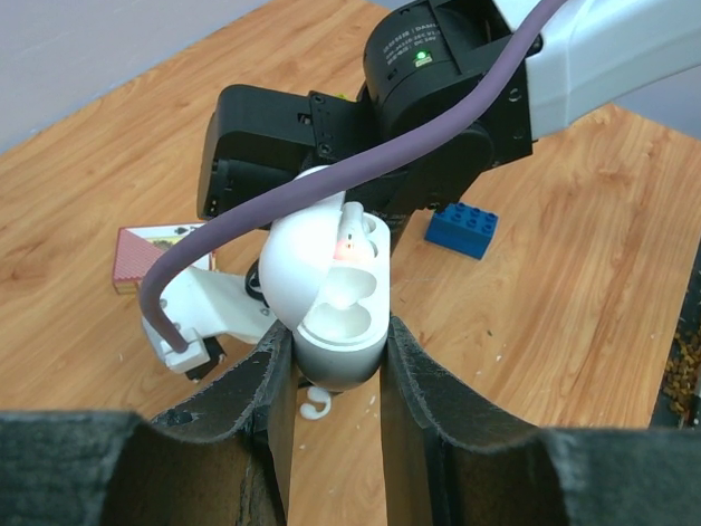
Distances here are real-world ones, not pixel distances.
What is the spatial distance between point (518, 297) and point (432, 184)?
304 mm

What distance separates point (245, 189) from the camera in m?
0.230

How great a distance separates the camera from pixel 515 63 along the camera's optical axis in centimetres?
16.8

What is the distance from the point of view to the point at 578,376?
0.443 metres

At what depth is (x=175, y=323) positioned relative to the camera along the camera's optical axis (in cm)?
26.7

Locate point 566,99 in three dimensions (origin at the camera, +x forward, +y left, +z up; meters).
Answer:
(0.207, -0.092, 0.070)

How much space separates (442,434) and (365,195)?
6.94 inches

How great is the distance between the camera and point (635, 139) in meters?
0.664

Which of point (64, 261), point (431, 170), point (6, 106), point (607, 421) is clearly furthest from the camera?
point (6, 106)

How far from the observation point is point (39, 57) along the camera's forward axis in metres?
0.523

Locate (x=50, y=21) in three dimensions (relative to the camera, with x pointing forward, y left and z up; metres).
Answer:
(0.515, 0.325, 0.261)

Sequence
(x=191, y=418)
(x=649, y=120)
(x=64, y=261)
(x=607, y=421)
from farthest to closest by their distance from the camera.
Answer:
1. (x=649, y=120)
2. (x=64, y=261)
3. (x=607, y=421)
4. (x=191, y=418)

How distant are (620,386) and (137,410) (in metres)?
0.423

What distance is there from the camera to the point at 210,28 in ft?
2.336

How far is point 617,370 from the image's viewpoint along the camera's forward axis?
45.1 centimetres

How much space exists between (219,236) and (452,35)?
14.1 centimetres

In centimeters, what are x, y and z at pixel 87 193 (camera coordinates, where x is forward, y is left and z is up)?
(51.5, 28.3, 7.4)

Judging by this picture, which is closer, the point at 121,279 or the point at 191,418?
the point at 191,418

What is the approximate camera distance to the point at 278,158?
0.737ft

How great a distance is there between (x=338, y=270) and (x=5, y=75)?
1.835ft

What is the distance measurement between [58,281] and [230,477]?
1.563ft

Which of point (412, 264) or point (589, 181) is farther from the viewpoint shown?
point (589, 181)

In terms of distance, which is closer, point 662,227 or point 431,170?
point 431,170
